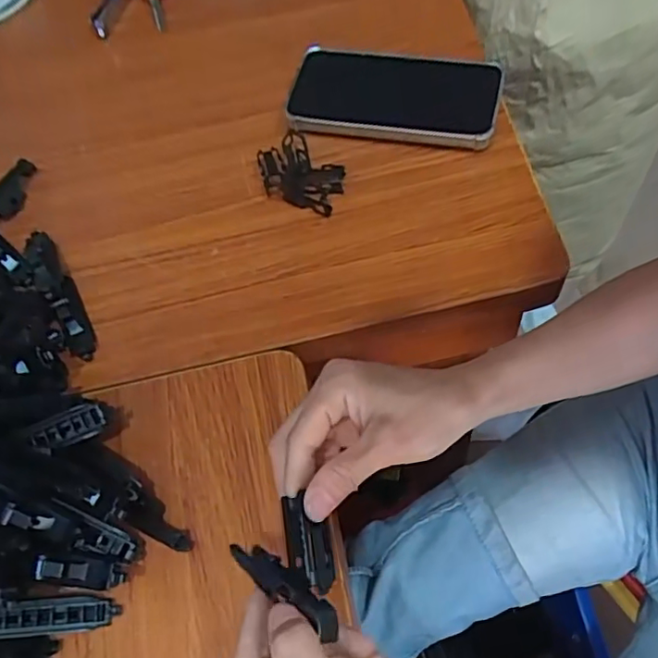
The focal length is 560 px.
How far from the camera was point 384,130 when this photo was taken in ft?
1.56

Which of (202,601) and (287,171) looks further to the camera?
(287,171)

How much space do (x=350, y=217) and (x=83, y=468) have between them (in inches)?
10.15

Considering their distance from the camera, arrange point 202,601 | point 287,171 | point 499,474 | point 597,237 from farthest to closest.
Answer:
point 597,237
point 287,171
point 499,474
point 202,601

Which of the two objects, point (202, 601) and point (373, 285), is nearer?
point (202, 601)

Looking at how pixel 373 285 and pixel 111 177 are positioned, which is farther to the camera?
pixel 111 177

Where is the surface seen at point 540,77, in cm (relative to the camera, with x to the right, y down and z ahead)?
(21.6, -24.1, 60.9)

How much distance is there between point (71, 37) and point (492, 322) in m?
0.47

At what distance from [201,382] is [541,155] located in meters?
0.50

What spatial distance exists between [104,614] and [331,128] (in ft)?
1.27

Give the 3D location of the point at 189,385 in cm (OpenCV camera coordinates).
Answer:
(-9.4, 4.3, 39.7)

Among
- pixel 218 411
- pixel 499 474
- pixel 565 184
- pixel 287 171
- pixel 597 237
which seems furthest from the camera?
pixel 597 237

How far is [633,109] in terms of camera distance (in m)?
0.65

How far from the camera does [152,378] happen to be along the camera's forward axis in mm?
407

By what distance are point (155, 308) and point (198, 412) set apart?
0.09 metres

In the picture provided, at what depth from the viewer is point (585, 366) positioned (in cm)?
32.4

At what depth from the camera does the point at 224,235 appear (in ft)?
1.52

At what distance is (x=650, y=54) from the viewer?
23.97 inches

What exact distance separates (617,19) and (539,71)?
0.08 metres

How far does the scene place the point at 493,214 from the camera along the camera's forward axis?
0.43 metres

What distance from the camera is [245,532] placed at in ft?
1.10

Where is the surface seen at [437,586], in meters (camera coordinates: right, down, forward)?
(0.088, 0.211, 0.418)

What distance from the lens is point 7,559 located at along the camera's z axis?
31.8cm
